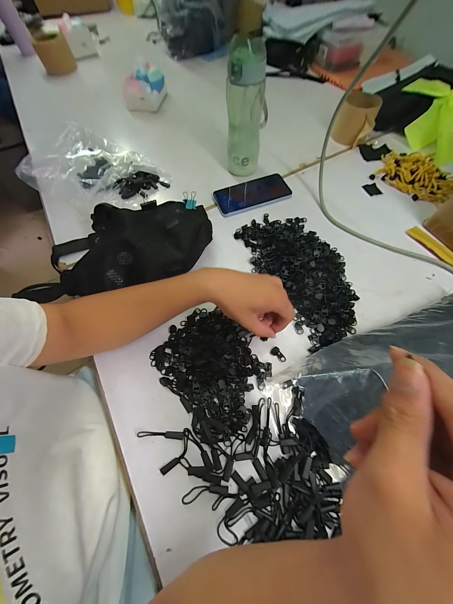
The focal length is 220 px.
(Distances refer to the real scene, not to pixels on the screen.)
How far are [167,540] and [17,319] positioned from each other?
0.301 metres

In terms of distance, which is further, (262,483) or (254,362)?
(254,362)

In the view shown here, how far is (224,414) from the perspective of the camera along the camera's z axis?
0.307 meters

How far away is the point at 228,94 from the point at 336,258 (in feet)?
1.214

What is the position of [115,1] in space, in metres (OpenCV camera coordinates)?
(-0.456, -1.238, 0.917)

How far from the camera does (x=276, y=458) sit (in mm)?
290

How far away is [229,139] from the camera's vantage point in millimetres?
471

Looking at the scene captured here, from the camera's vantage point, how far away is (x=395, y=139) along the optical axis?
1.827ft

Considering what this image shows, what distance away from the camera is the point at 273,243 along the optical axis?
0.409m

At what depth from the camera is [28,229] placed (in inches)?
57.59

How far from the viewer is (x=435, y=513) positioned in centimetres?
8.7

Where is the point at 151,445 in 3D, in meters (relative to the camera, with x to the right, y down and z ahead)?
(-0.100, 0.190, 0.295)

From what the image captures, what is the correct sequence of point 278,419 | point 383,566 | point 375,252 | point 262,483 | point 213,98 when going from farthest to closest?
1. point 213,98
2. point 375,252
3. point 278,419
4. point 262,483
5. point 383,566

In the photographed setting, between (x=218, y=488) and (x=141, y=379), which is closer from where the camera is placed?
(x=218, y=488)

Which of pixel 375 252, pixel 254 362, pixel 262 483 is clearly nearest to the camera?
pixel 262 483

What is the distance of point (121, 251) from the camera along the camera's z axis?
0.322 metres

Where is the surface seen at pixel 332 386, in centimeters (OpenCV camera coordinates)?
(14.7, 11.7, 30.8)

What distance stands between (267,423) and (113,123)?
0.958 m

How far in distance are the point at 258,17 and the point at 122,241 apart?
1.074 m

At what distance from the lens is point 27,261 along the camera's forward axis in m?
1.497

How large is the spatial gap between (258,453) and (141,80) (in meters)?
0.891

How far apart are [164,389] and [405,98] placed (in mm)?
901

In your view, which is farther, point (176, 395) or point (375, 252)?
point (375, 252)
